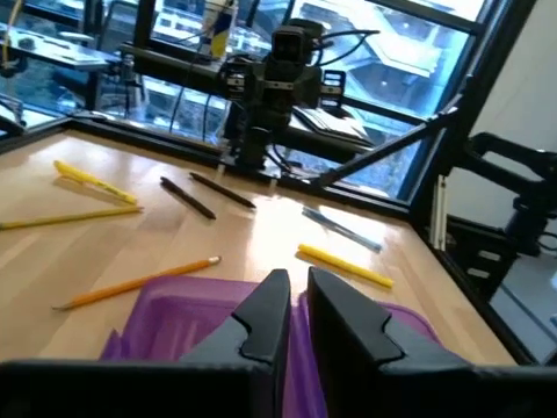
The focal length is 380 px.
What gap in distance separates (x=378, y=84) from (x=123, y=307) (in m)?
3.047

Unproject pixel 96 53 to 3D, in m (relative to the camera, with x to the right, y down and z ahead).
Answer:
(-0.994, -0.846, 1.992)

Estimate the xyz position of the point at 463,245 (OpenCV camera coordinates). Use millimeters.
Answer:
(394, 79, 825)

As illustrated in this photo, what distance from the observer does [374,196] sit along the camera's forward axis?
2.696 ft

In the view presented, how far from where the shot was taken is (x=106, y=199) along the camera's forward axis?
0.503 meters

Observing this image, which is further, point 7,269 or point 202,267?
point 202,267

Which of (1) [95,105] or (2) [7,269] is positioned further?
(1) [95,105]

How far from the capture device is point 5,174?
47.6 cm

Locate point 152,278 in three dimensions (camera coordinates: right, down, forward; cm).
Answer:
(-12.7, 7.0, 37.0)

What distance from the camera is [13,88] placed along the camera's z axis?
232.4 centimetres

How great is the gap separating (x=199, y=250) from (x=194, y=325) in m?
0.134

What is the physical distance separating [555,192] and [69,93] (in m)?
2.541

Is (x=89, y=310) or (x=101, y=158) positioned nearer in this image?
(x=89, y=310)

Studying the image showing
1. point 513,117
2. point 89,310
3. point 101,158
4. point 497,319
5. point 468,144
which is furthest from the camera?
point 513,117

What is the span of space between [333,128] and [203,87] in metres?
0.371

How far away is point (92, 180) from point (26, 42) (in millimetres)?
1729

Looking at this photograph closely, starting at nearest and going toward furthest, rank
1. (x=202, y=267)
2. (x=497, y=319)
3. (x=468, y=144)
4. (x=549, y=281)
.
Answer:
(x=202, y=267)
(x=497, y=319)
(x=468, y=144)
(x=549, y=281)

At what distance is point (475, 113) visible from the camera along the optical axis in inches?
28.64

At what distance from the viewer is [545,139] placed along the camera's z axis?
3114 mm

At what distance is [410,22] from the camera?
2.881 metres

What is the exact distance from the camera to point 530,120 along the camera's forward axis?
3066 mm

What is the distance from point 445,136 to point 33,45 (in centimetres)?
191.9

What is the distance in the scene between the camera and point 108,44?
8.762 ft
